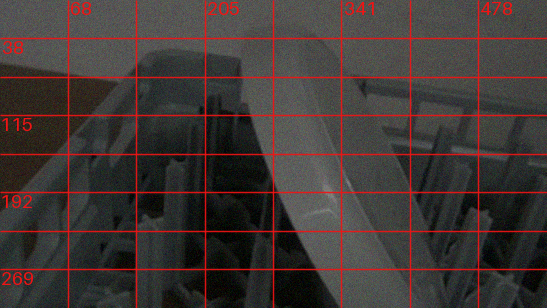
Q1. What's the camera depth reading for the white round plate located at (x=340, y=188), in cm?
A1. 22.5 cm

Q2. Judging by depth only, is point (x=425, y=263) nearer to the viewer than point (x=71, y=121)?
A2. Yes

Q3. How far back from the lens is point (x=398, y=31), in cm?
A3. 59.9 cm

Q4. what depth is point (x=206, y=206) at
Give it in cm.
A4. 42.4 cm

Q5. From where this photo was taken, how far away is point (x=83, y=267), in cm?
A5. 32.4 cm

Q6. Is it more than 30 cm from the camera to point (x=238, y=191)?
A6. Yes

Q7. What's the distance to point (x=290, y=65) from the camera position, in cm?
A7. 24.4 cm

